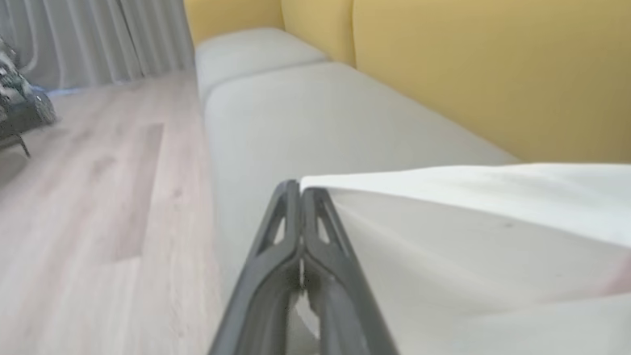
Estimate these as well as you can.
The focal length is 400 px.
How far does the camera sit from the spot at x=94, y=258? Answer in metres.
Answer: 1.18 m
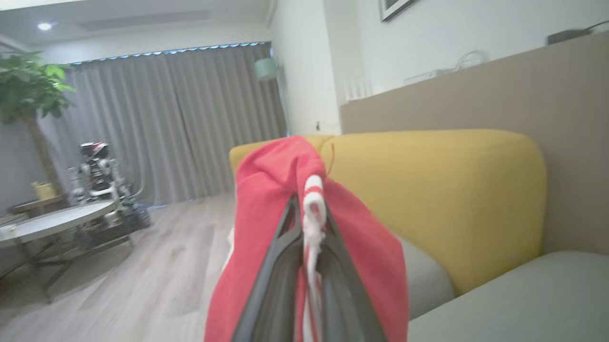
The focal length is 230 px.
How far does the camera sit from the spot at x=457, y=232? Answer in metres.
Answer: 0.63 m
